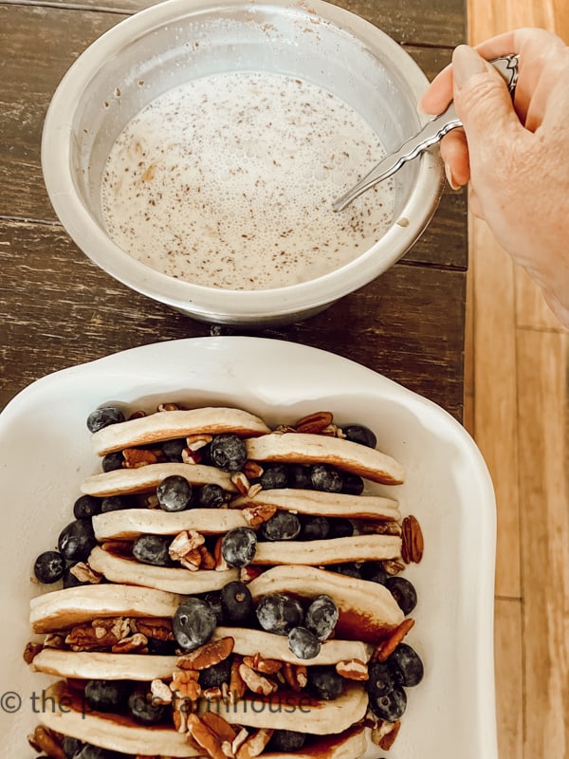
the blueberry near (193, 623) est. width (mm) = 16
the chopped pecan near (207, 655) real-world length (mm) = 23
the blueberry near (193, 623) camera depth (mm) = 371
